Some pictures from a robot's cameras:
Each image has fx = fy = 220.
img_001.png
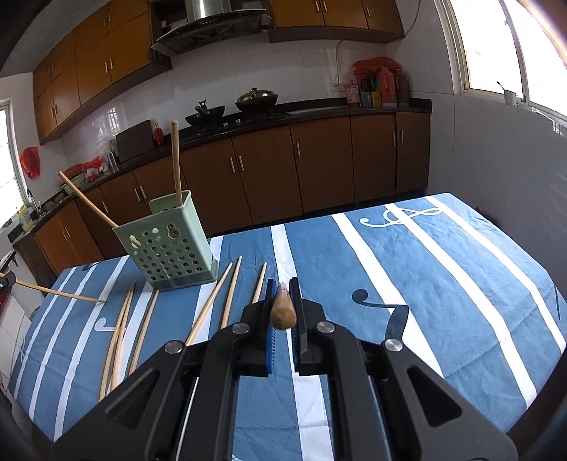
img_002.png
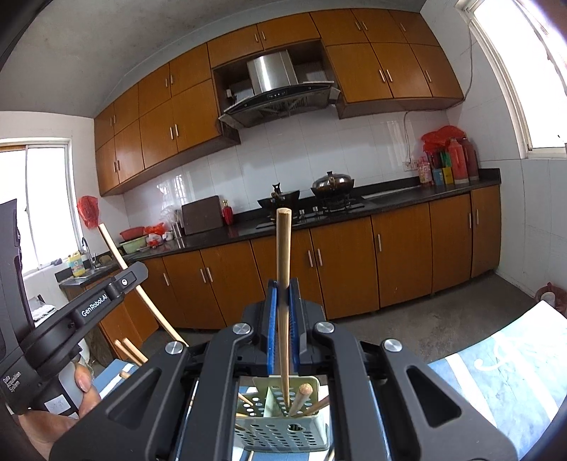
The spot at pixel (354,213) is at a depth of 122.5 centimeters.
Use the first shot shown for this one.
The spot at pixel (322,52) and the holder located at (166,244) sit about 201.1 centimeters from each other.
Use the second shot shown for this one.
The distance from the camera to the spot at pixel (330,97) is 139.8 centimeters.
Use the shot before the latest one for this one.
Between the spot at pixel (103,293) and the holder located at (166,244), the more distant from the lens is the spot at pixel (103,293).
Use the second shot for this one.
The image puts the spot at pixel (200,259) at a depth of 142.8 centimeters.
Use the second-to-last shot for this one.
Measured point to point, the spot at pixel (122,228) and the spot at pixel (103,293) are 22.6 centimeters apart.
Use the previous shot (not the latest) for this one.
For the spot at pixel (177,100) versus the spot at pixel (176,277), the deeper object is the spot at pixel (177,100).
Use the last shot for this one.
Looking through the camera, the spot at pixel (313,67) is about 155.1 centimeters away.
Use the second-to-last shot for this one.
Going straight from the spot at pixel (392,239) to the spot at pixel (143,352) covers 44.1 centimeters.
